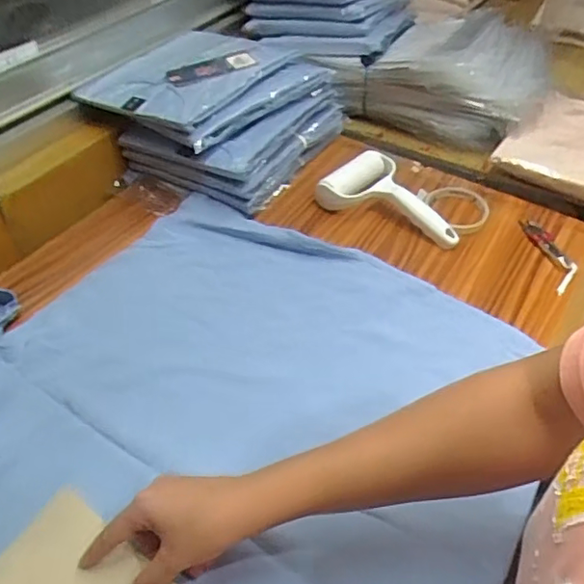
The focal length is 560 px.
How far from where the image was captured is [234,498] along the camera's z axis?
394mm

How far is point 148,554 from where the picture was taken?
441 millimetres

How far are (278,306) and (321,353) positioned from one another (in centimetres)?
8.5

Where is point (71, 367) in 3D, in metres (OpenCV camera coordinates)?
(-0.224, 0.077, 0.574)

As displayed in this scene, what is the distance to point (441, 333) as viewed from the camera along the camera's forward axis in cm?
62.4

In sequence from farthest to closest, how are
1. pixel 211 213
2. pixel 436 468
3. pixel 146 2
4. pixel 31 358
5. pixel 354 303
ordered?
1. pixel 146 2
2. pixel 211 213
3. pixel 354 303
4. pixel 31 358
5. pixel 436 468

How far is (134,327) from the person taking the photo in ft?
2.033

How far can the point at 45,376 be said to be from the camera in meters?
0.566

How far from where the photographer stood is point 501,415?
356 mm

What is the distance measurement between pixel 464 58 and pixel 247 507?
67.8 centimetres

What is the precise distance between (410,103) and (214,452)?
1.953 ft

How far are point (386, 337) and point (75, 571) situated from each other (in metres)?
0.368

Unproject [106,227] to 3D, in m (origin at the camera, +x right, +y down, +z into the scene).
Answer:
(-0.241, -0.083, 0.734)

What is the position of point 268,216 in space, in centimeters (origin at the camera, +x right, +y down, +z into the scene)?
(-3.1, -9.8, 73.1)

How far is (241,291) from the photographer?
0.667 metres

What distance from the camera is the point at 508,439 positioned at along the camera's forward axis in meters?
0.353

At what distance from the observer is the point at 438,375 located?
58.4cm

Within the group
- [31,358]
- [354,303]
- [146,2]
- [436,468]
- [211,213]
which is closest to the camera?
[436,468]

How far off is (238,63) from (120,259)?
0.309 m

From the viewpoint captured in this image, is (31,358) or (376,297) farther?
(376,297)

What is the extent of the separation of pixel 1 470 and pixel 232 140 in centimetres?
45.2

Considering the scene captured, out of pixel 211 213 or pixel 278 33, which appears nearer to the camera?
pixel 211 213
